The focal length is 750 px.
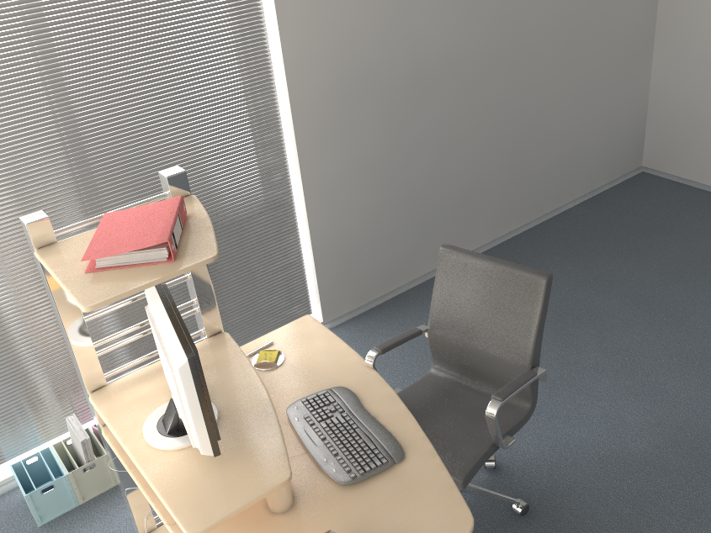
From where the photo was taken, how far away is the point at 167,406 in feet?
8.09

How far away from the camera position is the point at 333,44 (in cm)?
378

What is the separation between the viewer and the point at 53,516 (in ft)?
11.0

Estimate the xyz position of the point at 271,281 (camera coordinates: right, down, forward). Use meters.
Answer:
(-0.47, 0.08, 4.16)

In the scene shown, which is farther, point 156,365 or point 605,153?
point 605,153

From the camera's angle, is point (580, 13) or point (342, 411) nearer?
point (342, 411)

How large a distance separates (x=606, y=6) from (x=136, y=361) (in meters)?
3.89

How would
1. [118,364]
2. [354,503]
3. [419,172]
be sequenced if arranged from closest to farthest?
[354,503]
[118,364]
[419,172]

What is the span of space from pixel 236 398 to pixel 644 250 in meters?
3.28

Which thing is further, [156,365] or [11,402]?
[11,402]

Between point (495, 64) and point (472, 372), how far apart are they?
7.33ft

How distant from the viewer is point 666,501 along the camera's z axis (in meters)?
3.07

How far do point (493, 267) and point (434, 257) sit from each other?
1945 millimetres

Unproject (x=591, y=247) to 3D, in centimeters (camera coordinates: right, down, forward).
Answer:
(157, -13, 493)

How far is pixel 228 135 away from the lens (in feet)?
12.1

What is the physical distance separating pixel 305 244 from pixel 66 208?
132cm

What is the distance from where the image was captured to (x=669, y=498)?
3.08m

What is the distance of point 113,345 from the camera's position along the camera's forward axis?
8.86ft

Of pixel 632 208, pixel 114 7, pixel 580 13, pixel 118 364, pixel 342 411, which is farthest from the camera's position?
pixel 632 208

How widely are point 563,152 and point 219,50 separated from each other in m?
2.72

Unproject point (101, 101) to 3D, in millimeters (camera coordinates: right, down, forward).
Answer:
(-1094, -713, 3264)

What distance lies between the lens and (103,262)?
7.28 ft

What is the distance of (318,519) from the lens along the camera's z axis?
2.27 meters
